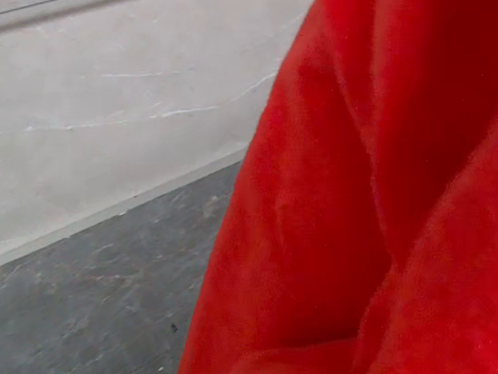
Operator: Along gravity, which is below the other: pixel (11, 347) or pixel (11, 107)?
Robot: pixel (11, 347)
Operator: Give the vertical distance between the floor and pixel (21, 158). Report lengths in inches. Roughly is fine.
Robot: 3 inches
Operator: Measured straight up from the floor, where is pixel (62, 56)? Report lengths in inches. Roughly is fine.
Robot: 7 inches
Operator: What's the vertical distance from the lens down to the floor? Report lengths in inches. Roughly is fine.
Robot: 14 inches
